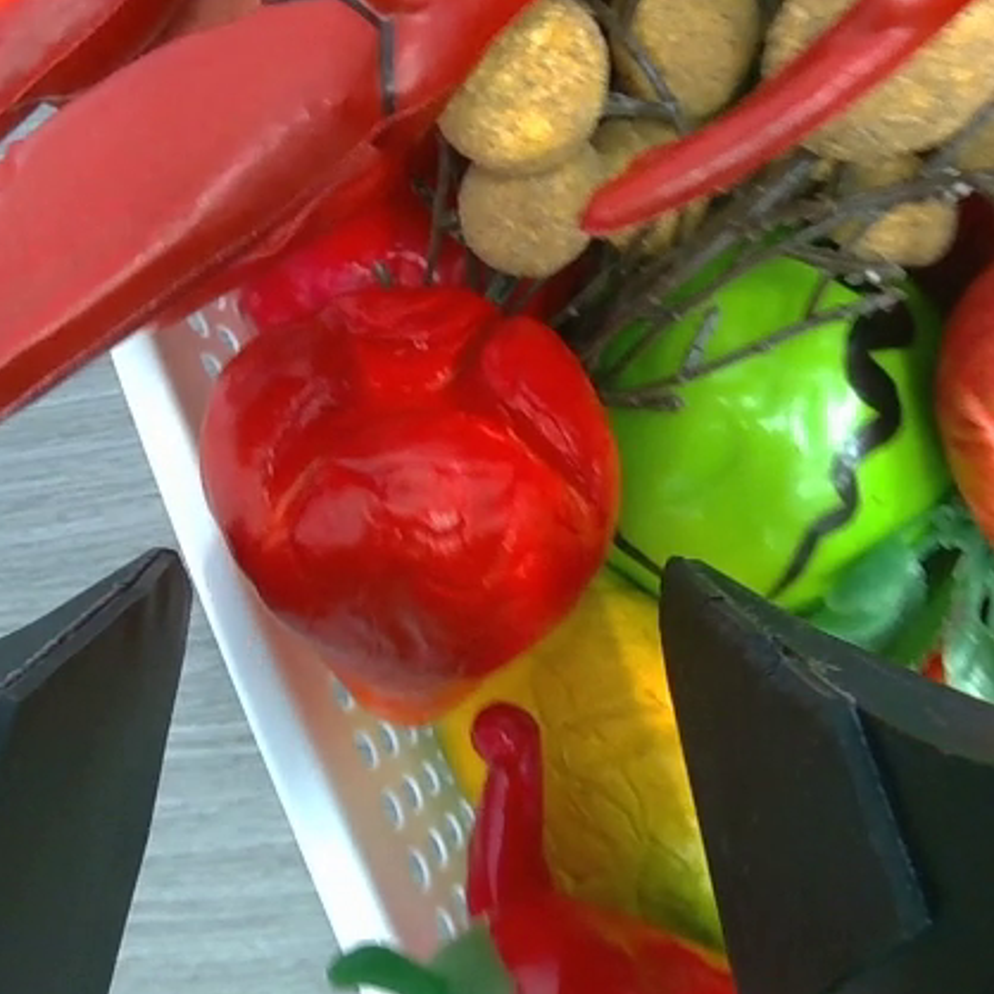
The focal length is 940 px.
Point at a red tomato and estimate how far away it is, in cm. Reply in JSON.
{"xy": [403, 491], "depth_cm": 11.5}
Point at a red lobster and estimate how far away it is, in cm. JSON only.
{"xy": [165, 131], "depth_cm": 9.8}
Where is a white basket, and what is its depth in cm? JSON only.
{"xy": [284, 705], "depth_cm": 15.5}
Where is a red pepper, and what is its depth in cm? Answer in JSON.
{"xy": [614, 990], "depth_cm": 12.8}
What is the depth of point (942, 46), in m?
0.104
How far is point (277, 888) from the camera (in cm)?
23.5
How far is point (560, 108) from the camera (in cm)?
12.2
